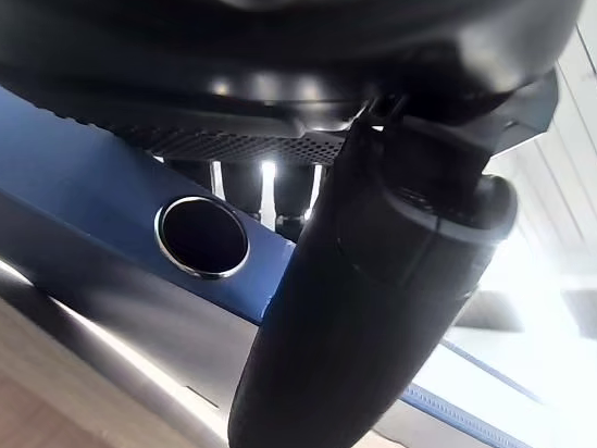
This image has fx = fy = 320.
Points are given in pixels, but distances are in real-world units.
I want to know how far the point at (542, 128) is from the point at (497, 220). 1.1in
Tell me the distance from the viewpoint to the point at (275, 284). 3.6in
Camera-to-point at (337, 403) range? 2.3in
